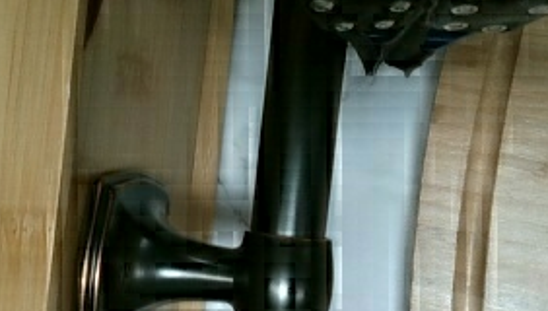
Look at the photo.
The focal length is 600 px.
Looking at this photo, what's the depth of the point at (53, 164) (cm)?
The point at (53, 164) sits about 13.8 centimetres away.
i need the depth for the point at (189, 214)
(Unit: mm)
Maybe 227 millimetres.
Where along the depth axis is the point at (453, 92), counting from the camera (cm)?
22.3 centimetres, roughly.
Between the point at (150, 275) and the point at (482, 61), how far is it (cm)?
Straight line: 14.5 centimetres.
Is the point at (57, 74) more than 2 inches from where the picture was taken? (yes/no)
yes
